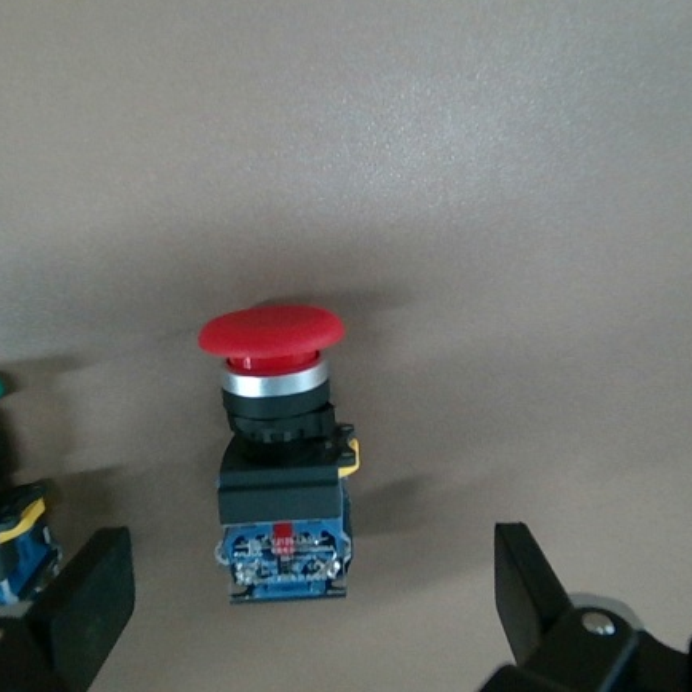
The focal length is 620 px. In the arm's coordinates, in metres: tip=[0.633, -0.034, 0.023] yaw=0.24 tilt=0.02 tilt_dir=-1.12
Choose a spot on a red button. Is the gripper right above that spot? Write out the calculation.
Red button: at (260, 340)
Spot straight below the gripper: (314, 527)
Error right in the picture ~ -0.012 m
Error up in the picture ~ 0.052 m
Picture right, in the arm's axes = (cos(yaw), sin(yaw)) = (cos(0.24), sin(0.24)) = (0.971, 0.238)
Picture up, in the arm's axes = (-sin(yaw), cos(yaw)) = (-0.238, 0.971)
Move = error right * picture right + error up * picture up = -0.012 * (0.971, 0.238) + 0.052 * (-0.238, 0.971) = (-0.024, 0.048) m
Target = tip + move = (0.633, -0.034) + (-0.024, 0.048) = (0.609, 0.014) m
Distance to move = sqrt((-0.024)**2 + 0.048**2) = 0.054 m
Lined up (within 0.02 m)? 0.054 >= 0.02, so no
